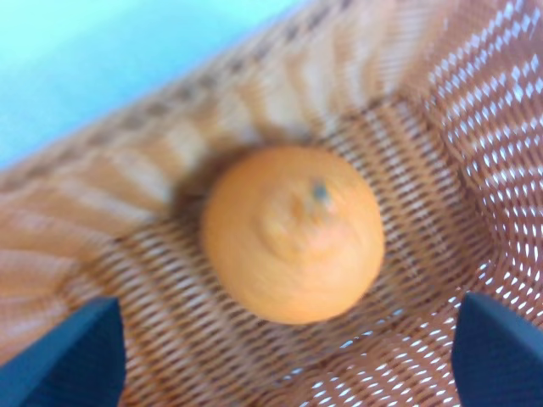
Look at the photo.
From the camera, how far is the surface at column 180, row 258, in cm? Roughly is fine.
Looks like 27 cm.
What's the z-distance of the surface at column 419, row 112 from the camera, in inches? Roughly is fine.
About 11 in from the camera.
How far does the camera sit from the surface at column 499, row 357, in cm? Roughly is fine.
Estimated at 10 cm.
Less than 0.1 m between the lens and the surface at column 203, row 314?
No
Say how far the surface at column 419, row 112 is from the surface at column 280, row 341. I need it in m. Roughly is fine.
~0.14 m
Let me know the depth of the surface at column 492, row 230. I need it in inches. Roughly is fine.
Looks like 11 in.
